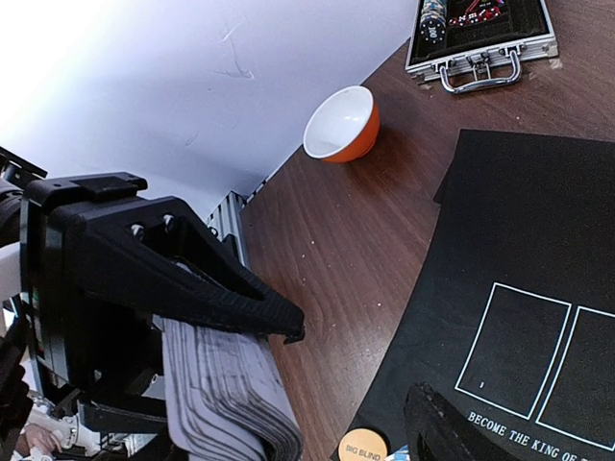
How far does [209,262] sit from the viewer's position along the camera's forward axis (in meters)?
0.123

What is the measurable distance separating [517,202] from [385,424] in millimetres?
234

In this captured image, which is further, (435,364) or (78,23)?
(78,23)

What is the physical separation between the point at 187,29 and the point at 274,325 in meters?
0.517

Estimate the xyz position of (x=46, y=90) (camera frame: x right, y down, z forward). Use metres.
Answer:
(-0.468, -0.242, 0.407)

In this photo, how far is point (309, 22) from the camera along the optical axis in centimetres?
47.4

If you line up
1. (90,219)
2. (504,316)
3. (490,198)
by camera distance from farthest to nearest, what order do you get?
(490,198), (504,316), (90,219)

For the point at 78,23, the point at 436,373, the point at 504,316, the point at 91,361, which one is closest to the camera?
the point at 91,361

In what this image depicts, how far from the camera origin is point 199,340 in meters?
0.086

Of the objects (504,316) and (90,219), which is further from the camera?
(504,316)

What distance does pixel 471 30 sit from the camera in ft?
1.186

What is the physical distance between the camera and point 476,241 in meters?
0.268

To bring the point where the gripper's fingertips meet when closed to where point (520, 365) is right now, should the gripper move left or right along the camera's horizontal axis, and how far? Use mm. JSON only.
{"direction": "right", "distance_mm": 162}

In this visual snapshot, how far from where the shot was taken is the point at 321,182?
47.4 centimetres

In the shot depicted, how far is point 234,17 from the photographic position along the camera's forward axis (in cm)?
43.9

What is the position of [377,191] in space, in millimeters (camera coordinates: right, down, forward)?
(79, -44, 391)

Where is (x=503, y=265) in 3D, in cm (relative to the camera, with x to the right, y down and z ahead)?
(16.2, 3.2, 24.4)

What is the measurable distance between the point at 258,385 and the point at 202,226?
0.239 feet

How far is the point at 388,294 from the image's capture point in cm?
32.4

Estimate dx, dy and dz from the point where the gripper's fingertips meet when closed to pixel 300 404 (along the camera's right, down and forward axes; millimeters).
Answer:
(-15, 149, 246)

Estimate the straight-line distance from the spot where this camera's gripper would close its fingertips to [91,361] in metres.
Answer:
0.091

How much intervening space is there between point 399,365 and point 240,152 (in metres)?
0.488

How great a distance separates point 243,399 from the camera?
6.9 cm

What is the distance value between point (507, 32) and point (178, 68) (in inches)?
19.69

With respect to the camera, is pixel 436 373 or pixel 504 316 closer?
pixel 504 316

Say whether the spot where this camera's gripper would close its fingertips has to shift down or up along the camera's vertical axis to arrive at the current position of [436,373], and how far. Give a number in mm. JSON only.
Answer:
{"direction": "down", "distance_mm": 70}

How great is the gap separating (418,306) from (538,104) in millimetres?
250
